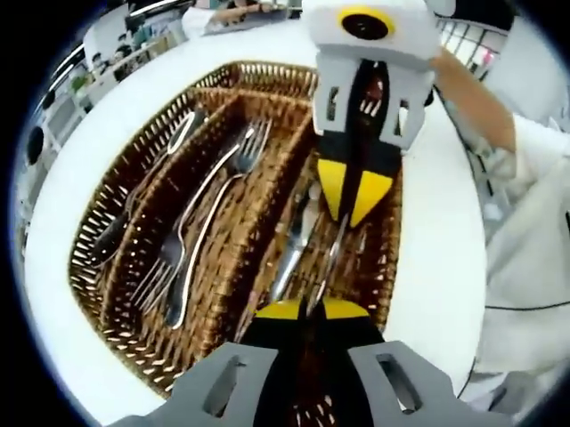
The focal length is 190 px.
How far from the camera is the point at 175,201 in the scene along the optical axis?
0.422 ft

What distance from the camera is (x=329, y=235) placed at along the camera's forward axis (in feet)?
0.49

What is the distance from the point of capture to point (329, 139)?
120 millimetres

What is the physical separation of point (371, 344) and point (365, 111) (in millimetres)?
258

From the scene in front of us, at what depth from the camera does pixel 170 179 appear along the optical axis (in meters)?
0.12

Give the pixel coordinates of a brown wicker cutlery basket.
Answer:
[116, 222]

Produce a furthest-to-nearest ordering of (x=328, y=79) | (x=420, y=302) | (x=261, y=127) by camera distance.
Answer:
1. (x=261, y=127)
2. (x=420, y=302)
3. (x=328, y=79)

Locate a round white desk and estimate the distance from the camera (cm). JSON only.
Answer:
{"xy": [427, 240], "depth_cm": 16.6}

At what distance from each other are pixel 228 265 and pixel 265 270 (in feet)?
0.15

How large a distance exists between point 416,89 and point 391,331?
0.18 m

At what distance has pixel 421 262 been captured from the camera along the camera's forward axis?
15.5 cm

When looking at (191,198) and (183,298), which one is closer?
(183,298)

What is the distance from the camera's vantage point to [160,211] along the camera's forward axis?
11.6 cm

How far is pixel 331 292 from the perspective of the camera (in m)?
0.13

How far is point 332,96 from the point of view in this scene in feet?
0.37

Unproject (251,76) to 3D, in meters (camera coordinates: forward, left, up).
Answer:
(0.214, 0.075, 0.212)

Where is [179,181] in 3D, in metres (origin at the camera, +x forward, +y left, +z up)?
(0.128, 0.100, 0.030)

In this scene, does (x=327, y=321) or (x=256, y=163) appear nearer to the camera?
(x=327, y=321)

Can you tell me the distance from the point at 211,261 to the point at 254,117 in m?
0.15
